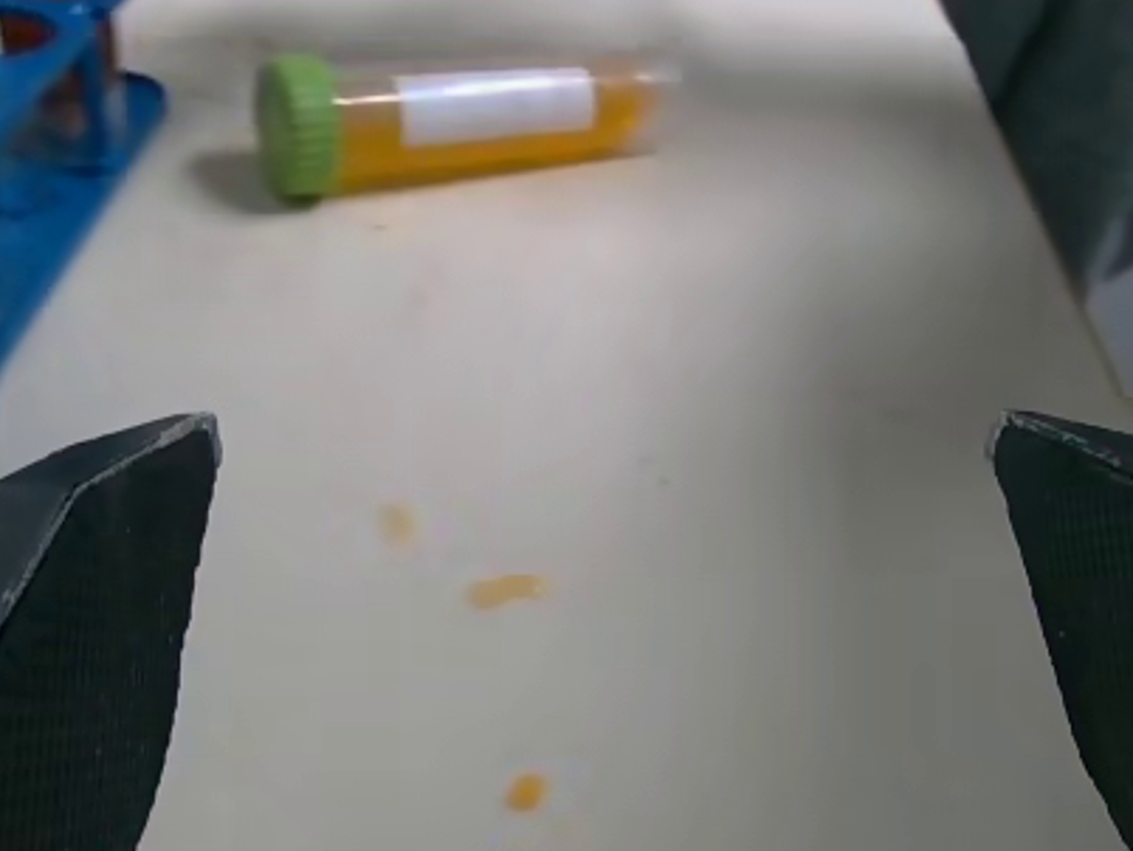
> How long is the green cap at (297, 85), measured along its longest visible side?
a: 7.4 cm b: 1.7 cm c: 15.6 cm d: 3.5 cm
d
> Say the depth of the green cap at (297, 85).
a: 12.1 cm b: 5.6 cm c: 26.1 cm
c
